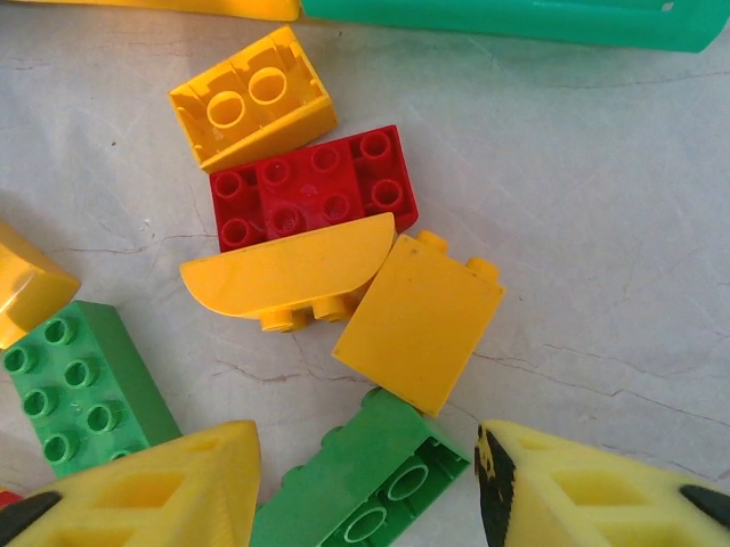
To push the green brick at (x=95, y=407) closer to the yellow brick at (x=414, y=331), which way in the camera image should the gripper shove it, right or left?
right
From the camera's view, does the green brick at (x=95, y=407) add to the count of things on the gripper's left side?
yes
After a quarter turn clockwise of the image, which of the red lego at (x=346, y=179) or the yellow brick at (x=414, y=331) lies closer to the right edge?
the red lego
